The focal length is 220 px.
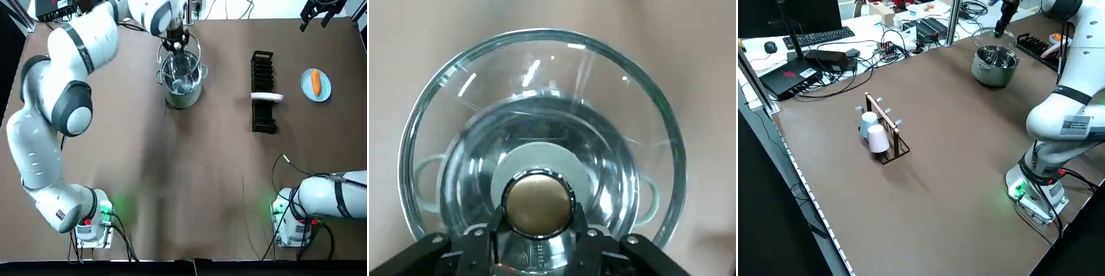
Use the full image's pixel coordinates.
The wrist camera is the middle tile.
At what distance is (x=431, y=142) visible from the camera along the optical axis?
329 mm

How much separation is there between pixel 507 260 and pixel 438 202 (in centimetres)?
8.5

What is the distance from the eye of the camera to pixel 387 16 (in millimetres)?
358

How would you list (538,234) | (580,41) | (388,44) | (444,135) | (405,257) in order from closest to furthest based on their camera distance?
(405,257) → (538,234) → (580,41) → (444,135) → (388,44)

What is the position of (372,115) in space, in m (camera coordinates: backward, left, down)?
(-0.364, 0.299, -0.042)

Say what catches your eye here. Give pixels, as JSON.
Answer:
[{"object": "glass lid", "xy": [541, 104]}]

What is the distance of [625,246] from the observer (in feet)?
0.317

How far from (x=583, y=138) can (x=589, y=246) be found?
123 millimetres

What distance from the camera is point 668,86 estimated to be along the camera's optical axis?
41.7 cm

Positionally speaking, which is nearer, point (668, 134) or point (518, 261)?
point (518, 261)

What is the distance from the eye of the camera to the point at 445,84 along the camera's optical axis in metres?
0.187

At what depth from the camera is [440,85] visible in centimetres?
18.4

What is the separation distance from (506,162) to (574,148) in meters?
0.077

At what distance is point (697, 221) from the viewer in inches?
17.40

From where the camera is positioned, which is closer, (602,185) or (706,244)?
(602,185)

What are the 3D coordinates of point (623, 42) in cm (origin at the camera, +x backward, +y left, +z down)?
(-40.3, -12.7, -18.0)

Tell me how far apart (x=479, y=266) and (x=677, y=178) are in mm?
171

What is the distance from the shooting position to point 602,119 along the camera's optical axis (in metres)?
0.204
